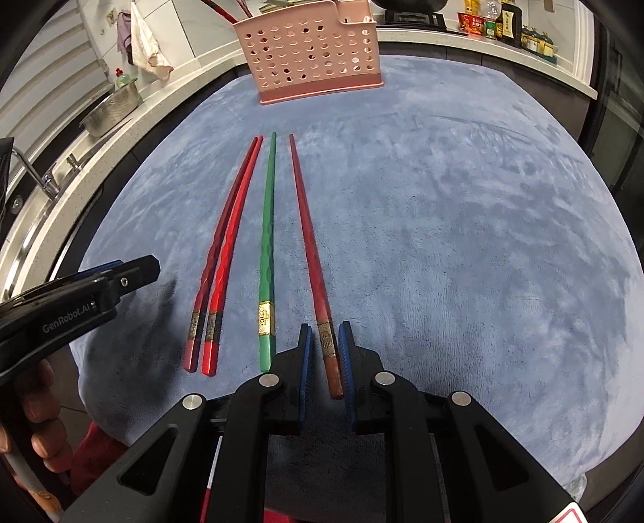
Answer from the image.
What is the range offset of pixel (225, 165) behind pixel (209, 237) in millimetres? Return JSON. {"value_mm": 51}
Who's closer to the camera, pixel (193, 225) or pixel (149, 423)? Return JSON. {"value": "pixel (149, 423)"}
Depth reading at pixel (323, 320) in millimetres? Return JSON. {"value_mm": 129}
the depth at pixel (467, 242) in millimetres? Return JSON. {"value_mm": 135}
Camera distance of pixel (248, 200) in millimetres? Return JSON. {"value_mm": 193}
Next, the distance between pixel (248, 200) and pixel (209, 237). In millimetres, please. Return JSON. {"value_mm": 44}
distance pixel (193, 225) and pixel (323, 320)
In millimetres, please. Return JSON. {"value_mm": 146}
